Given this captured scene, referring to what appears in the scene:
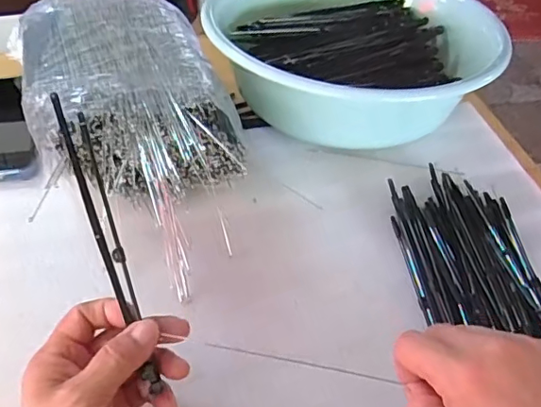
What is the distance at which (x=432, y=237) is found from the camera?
0.45 metres

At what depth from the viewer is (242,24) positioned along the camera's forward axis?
58.1cm

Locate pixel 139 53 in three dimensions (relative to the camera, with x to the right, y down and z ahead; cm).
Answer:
(-11.6, -13.2, 46.9)

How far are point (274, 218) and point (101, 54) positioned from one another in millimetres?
207

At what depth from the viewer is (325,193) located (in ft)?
1.60

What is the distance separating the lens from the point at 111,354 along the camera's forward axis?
292mm

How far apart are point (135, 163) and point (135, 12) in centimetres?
19.6

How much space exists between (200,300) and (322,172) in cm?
17.9

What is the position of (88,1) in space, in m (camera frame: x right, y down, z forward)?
(-0.179, -0.198, 0.522)

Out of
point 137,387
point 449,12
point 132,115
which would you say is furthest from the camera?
point 449,12

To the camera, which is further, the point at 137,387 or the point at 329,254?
the point at 329,254

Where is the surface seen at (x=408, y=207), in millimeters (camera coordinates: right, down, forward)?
(122, 4, 469)

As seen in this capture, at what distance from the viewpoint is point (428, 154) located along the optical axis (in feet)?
1.74

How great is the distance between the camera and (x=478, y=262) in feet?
1.40

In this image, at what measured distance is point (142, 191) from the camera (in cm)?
41.6

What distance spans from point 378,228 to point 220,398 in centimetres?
20.0

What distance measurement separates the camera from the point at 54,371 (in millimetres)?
292

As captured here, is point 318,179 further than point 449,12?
No

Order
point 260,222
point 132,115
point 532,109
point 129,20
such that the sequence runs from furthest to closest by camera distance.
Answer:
point 532,109 > point 129,20 > point 260,222 > point 132,115

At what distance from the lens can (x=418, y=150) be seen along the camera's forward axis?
0.53 metres

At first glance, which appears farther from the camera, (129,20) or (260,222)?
(129,20)

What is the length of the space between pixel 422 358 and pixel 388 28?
419 millimetres

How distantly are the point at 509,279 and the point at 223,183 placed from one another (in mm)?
253
